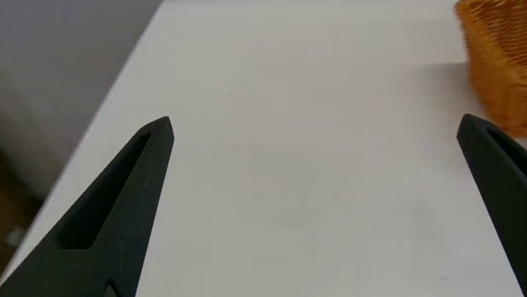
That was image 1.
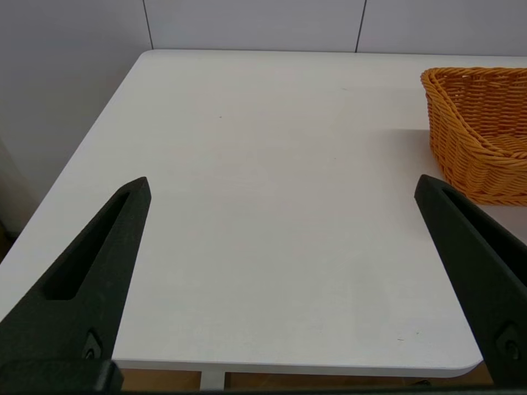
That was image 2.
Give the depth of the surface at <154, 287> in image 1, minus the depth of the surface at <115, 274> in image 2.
22.0 centimetres
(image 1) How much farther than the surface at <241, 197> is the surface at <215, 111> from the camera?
approximately 9.4 centimetres
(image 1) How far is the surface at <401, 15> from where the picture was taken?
approximately 59.7 centimetres
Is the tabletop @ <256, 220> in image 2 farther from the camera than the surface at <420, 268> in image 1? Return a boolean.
true
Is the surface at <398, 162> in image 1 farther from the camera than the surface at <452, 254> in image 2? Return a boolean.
true
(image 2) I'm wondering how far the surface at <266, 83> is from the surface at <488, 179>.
approximately 36.9 centimetres
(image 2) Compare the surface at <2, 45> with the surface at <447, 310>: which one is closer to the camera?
the surface at <447, 310>
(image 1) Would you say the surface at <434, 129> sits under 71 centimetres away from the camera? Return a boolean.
true
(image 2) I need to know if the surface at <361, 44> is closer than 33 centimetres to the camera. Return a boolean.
false
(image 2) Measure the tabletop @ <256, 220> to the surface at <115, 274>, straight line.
approximately 28.9 centimetres
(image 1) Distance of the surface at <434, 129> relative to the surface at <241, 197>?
approximately 22.6 centimetres
